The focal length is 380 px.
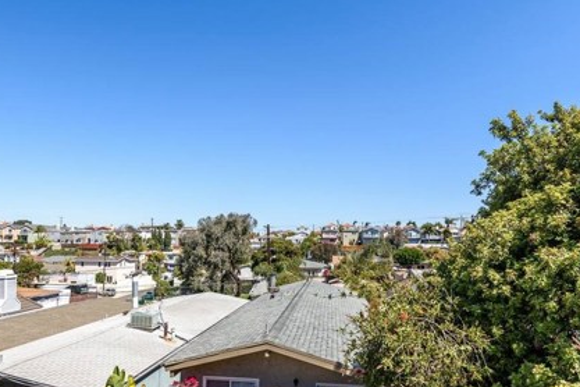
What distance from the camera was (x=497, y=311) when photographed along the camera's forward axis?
666 centimetres

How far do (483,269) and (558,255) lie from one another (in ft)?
4.59

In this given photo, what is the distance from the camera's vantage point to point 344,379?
10.5 metres

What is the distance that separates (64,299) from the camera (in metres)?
36.2

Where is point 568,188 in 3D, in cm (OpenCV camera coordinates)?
(522, -5, 703)

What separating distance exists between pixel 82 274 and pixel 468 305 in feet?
232

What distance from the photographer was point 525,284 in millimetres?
6118

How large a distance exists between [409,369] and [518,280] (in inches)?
96.7

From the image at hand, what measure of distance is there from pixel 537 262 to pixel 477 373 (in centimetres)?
215

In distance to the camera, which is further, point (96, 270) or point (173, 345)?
point (96, 270)

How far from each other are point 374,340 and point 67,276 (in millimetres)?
70635

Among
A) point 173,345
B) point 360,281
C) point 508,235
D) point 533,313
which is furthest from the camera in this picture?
point 173,345

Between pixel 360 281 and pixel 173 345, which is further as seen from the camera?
pixel 173 345

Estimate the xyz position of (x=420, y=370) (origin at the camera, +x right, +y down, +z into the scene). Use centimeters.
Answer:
(220, 300, 602)

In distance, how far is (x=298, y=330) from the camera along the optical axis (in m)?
12.4

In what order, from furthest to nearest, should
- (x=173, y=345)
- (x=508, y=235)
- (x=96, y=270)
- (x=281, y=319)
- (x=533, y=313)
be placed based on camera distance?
(x=96, y=270) → (x=173, y=345) → (x=281, y=319) → (x=508, y=235) → (x=533, y=313)

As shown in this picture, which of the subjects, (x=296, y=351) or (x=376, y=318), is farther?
(x=296, y=351)

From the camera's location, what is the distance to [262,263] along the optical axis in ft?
207

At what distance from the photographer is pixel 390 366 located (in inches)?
243

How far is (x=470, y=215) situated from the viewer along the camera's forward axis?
14.2 meters

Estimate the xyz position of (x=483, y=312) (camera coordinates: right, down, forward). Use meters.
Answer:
(3.68, 2.29, 6.91)

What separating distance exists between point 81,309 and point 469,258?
23.8 m

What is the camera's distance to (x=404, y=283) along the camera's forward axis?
28.5 feet
